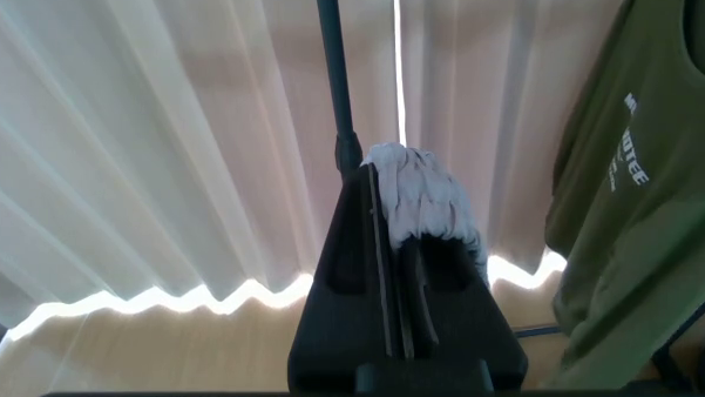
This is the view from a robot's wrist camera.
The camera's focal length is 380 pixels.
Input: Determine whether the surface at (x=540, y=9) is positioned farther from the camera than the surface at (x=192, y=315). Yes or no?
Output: no
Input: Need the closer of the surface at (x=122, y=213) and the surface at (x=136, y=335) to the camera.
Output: surface at (x=122, y=213)
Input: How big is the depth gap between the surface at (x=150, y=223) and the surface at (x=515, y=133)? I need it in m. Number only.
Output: 0.16
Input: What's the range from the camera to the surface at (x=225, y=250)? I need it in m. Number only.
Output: 0.99
